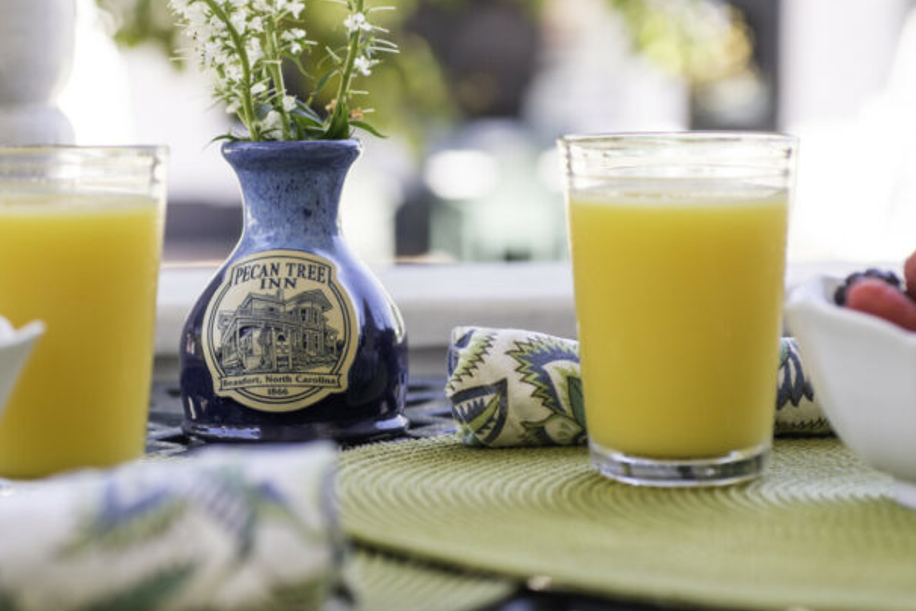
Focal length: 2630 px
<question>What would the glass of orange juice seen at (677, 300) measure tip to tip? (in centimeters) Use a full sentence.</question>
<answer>The length of the glass of orange juice seen at (677, 300) is about 12.0 cm.</answer>
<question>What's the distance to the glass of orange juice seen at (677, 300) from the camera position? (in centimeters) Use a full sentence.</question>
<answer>The glass of orange juice seen at (677, 300) lies at roughly 89.3 cm from the camera.</answer>
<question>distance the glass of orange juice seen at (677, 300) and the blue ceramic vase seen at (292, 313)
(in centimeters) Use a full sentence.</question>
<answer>As the crow flies, the glass of orange juice seen at (677, 300) to the blue ceramic vase seen at (292, 313) is 15.7 cm.</answer>
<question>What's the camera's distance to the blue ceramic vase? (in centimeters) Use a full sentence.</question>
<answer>In camera coordinates, the blue ceramic vase has a depth of 97.7 cm.</answer>
